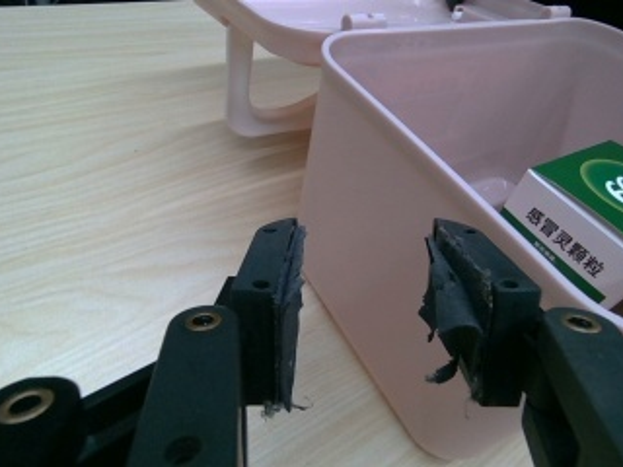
Prompt: how far away is pixel (546,137) from the camera in this shot
Round it.
Response: 30 cm.

Prompt: Find the distance between pixel (59,327) and the camera. Round it.
Response: 20 cm.

Prompt: Work out which of pixel (137,86) and pixel (148,187) is closer to the camera.
Response: Pixel (148,187).

Prompt: Of pixel (88,366) and pixel (154,251), which has the smaller depth?
Response: Pixel (88,366).

Prompt: What distance is pixel (345,259) from the camera at? Round it.
Response: 20 cm.

Prompt: What distance is there between pixel (546,137) and pixel (345,259)? Round it.
Response: 21 cm.

Prompt: Please compute the straight-line distance between pixel (88,366) and pixel (59,327). Round it.
Response: 3 cm.

